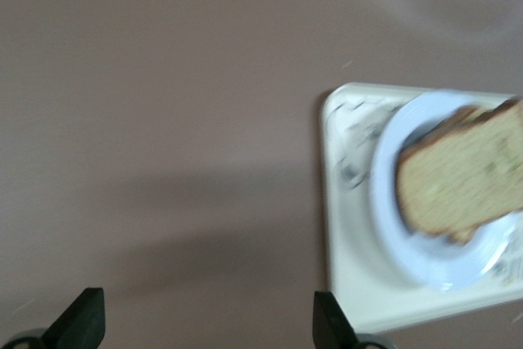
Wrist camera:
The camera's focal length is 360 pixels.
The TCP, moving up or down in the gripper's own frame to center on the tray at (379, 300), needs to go 9.8 cm down.
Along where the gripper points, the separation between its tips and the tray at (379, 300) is 22.5 cm.
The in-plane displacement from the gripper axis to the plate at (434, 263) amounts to 25.5 cm to the right and 6.7 cm down.
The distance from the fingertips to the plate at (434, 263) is 37.0 cm.
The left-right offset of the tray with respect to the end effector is 17.5 cm to the right.
